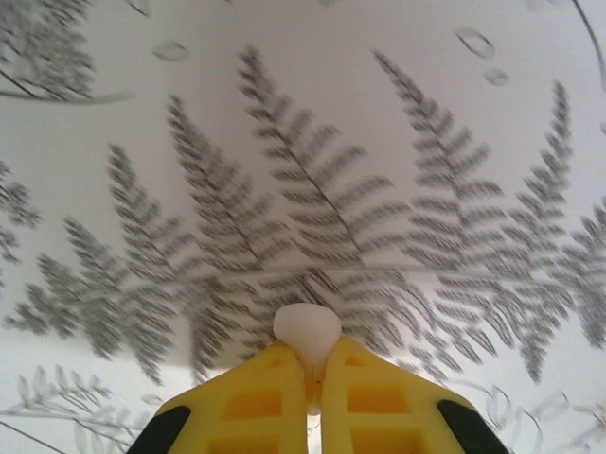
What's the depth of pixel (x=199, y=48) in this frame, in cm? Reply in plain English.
Pixel (x=199, y=48) sits 8 centimetres from the camera.
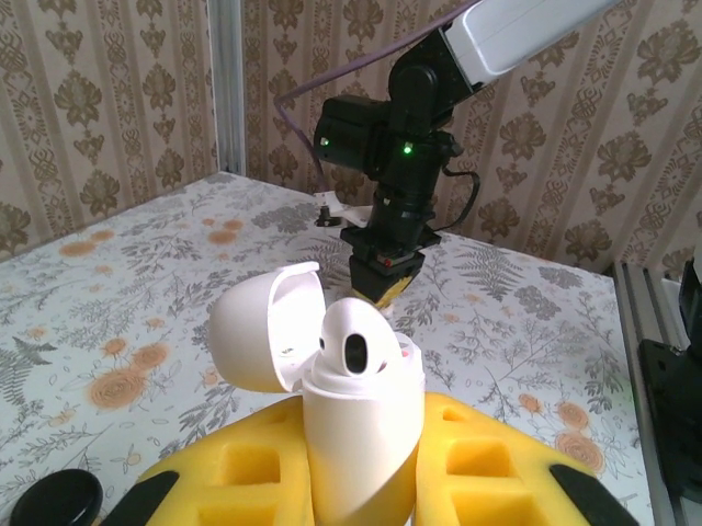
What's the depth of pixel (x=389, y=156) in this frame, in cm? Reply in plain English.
Pixel (x=389, y=156) sits 41 centimetres from the camera.
